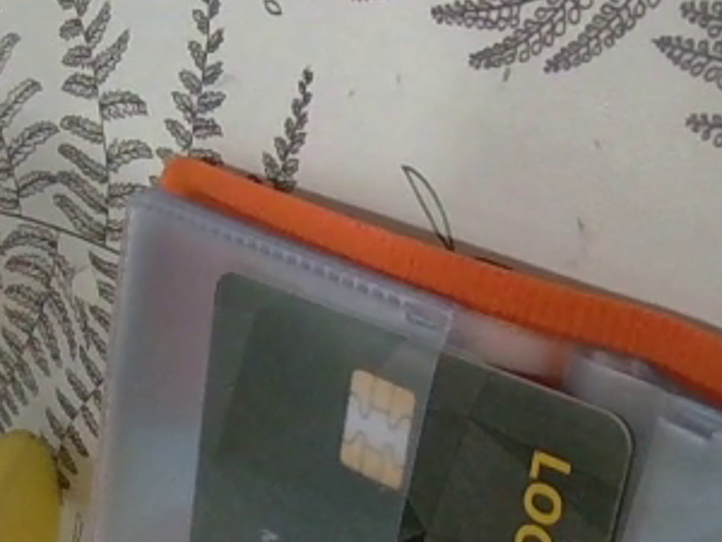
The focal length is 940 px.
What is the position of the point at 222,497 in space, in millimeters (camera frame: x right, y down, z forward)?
(-17, 29, 120)

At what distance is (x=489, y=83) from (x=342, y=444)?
0.042m

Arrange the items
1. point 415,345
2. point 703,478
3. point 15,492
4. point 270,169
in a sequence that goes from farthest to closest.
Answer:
point 15,492, point 270,169, point 415,345, point 703,478

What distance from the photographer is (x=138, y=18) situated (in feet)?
0.455

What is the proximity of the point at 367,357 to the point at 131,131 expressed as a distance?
0.059 meters

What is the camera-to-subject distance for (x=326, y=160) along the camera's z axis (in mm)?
116

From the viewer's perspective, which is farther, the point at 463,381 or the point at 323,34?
the point at 323,34

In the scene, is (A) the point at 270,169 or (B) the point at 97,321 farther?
(B) the point at 97,321

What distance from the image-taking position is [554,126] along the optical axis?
9.4 cm

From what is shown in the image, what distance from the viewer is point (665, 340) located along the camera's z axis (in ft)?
0.271

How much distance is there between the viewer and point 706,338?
0.081m

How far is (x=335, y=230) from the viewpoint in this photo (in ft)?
0.360

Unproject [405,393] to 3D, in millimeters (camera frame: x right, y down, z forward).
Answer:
(5, 13, 99)

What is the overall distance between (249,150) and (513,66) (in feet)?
0.135

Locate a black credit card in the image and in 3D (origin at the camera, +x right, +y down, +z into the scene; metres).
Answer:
[407, 497], at (0.005, 0.024, 0.099)

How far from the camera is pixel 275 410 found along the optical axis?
0.368 feet

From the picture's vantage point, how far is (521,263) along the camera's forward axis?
9.7 centimetres

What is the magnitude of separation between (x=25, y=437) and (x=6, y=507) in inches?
0.58
